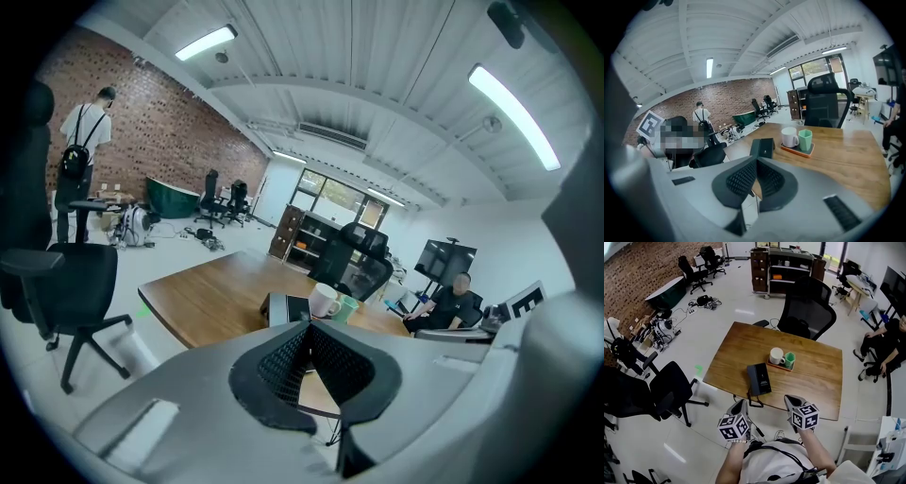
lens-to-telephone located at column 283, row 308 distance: 0.3 metres
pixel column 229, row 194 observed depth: 3.4 metres
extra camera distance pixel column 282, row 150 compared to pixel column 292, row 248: 2.1 metres
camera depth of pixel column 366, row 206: 4.2 metres
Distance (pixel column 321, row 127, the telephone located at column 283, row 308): 3.0 metres
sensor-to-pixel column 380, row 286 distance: 0.8 metres
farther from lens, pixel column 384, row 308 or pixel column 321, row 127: pixel column 384, row 308
